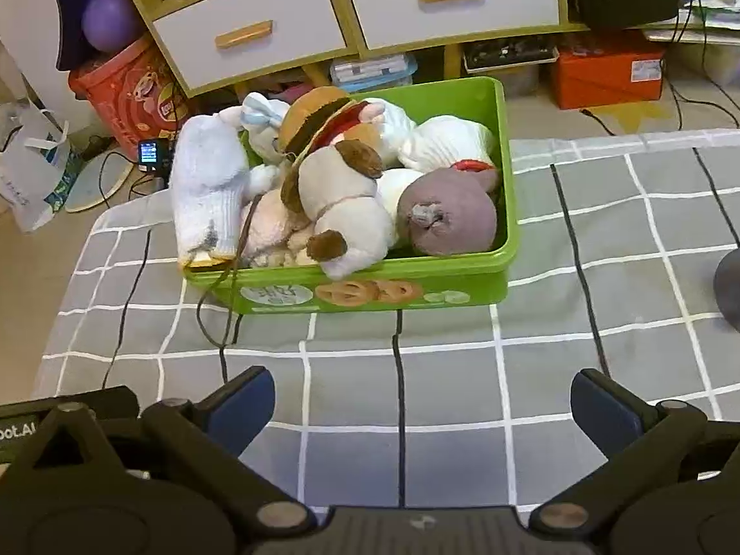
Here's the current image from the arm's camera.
(1) Counting the grey-purple ball and the burger, how many lie further left in the image than the burger: none or one?
Solution: none
(2) To touch the burger and then the grey-purple ball, should the gripper travel to the left or right?
Solution: right
